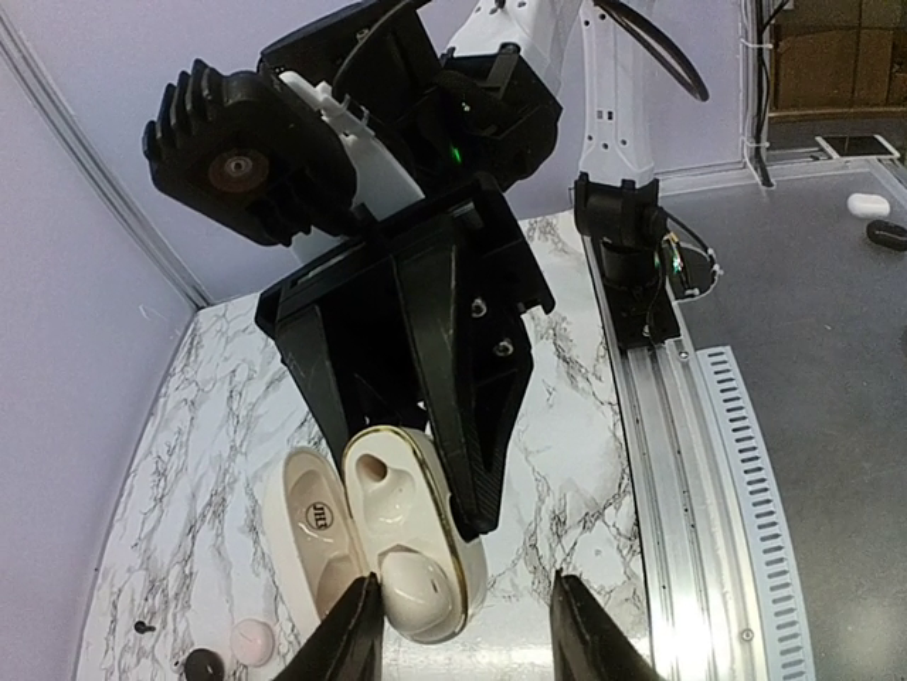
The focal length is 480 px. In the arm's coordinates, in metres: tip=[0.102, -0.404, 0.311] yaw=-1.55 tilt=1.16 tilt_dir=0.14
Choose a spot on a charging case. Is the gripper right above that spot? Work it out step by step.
Charging case: pixel (332, 531)
Going straight down, the gripper lands at: (468, 600)
Error right in the image ≈ -0.032 m
Error up in the image ≈ 0.017 m
Image right, in the arm's axes = (cos(yaw), sin(yaw)) = (cos(-1.55), sin(-1.55)) = (0.021, -1.000)
Image up, in the arm's axes = (-sin(yaw), cos(yaw)) = (1.000, 0.021)
Move = error right × image right + error up × image up = -0.032 × (0.021, -1.000) + 0.017 × (1.000, 0.021) = (0.016, 0.032) m
Goal = tip + move = (0.102, -0.404) + (0.016, 0.032) = (0.118, -0.372) m
Length of the move = √(0.016² + 0.032²) = 0.036 m
Lined up (within 0.02 m)? 0.036 ≥ 0.02, so no
